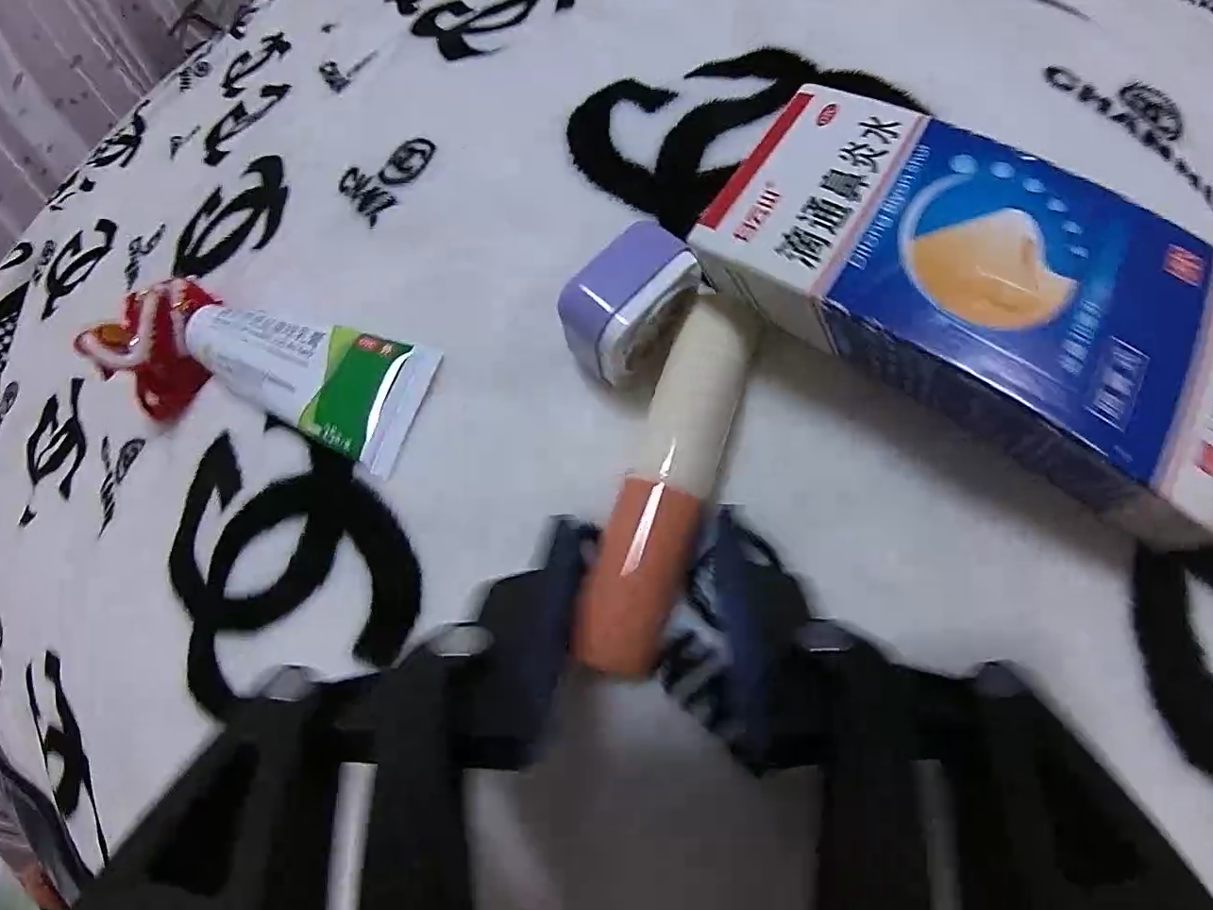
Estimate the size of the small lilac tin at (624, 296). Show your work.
Actual span ~ 3.5 cm
Edge pixels: (576, 363), (670, 234)
Apparent span = sqrt((670 - 576)**2 + (363 - 234)**2) = 160 px
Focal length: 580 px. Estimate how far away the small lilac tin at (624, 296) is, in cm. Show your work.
Depth = focal length * actual span / apparent span = 580 * 3.5 / 160 = 12.7 cm
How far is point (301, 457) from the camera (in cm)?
14.5
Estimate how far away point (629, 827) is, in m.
0.08
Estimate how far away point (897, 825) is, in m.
0.04
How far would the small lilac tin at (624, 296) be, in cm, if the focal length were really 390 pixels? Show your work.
Depth = focal length * actual span / apparent span = 390 * 3.5 / 160 = 8.5 cm
